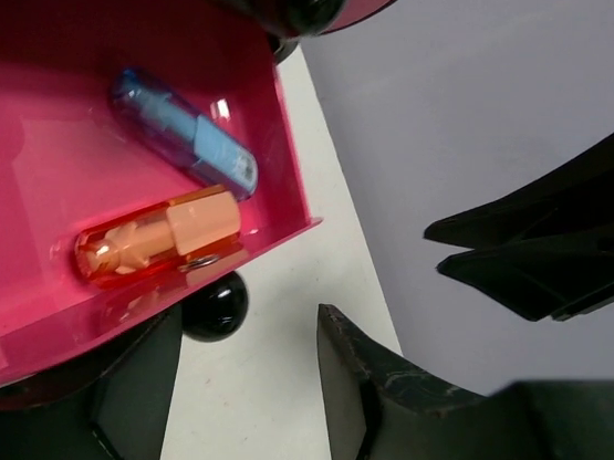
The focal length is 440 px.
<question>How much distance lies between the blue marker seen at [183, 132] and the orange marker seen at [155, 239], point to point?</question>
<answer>Just about 5.2 centimeters.</answer>
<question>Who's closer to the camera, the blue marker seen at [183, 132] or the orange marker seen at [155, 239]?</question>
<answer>I'd say the orange marker.</answer>
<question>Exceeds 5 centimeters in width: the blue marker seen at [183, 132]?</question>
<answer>no</answer>
